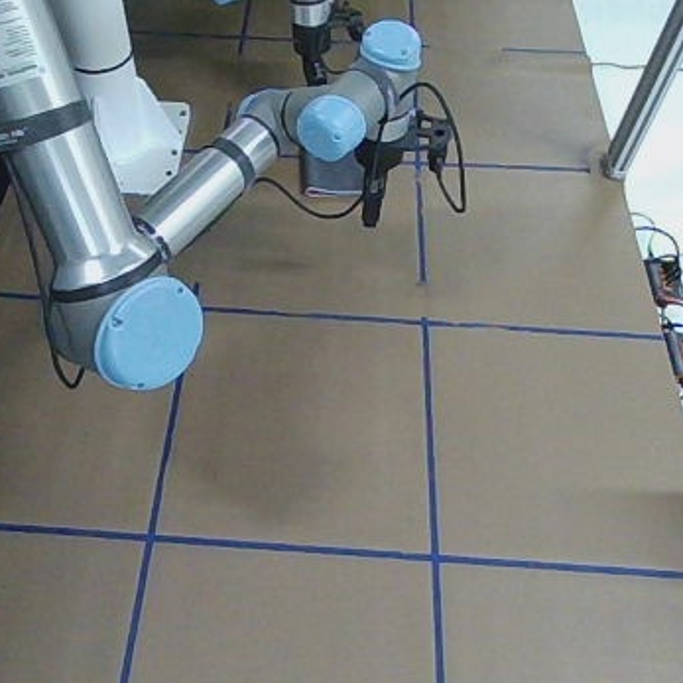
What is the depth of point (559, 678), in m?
0.922
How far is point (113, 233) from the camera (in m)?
0.687
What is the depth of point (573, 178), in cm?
144.5
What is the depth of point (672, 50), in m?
1.204
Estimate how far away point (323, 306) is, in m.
1.260
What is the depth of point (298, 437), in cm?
111.5
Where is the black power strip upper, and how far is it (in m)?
(664, 272), 1.380 m
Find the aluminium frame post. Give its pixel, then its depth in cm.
(672, 63), 121.5 cm
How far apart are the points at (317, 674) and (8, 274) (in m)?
0.846
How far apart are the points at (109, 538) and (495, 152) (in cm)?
106.1
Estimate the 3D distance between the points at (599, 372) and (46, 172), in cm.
92.2
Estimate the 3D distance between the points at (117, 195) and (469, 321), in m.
0.730
